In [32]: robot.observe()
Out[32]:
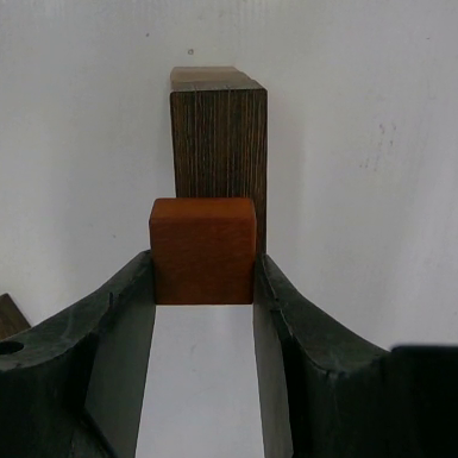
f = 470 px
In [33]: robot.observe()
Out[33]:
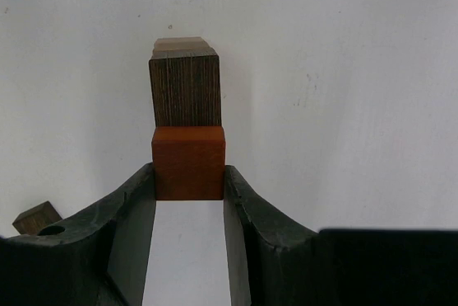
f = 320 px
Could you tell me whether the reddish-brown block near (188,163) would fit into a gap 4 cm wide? Yep.
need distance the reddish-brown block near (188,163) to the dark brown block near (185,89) 3.1 cm.
